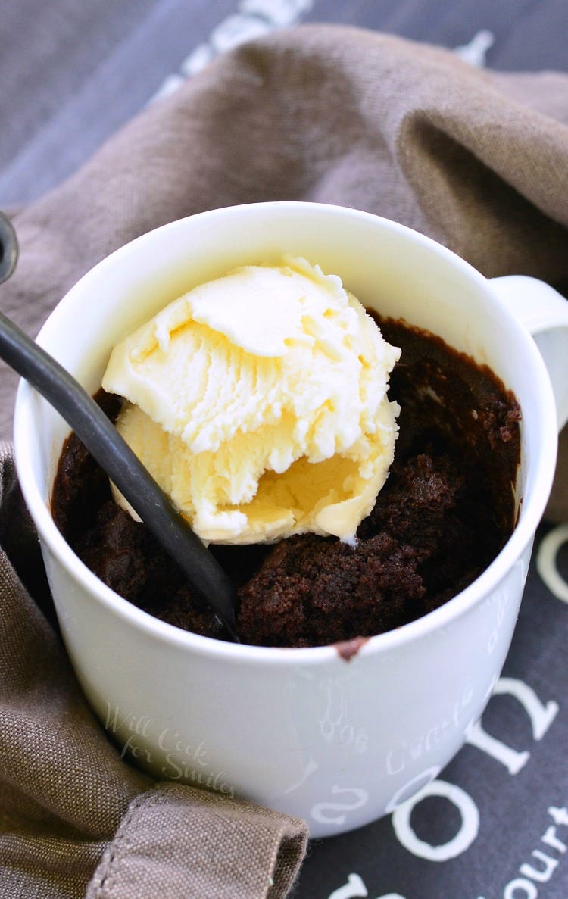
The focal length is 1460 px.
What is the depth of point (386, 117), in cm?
31.4
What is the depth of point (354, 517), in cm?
25.3
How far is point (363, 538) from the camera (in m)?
0.259
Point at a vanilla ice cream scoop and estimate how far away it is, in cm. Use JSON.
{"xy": [261, 404], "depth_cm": 24.7}
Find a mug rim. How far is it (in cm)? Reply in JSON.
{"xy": [328, 650], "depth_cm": 21.8}
